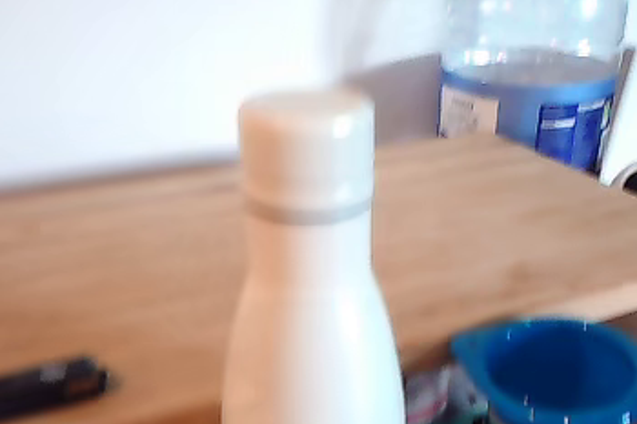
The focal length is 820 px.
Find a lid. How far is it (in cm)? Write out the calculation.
Position in the image: (306, 141)
Edge pixels: (243, 161), (372, 152)
Span in the image = √((372 − 243)² + (161 − 152)²) = 129 px
Physical span ≈ 4.0 cm
Distance from the camera = focal length × physical span ÷ span in the image = 820 × 4.0 ÷ 129 = 25.4 cm
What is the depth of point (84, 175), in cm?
63.8
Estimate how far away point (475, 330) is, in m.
0.41
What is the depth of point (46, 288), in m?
0.41
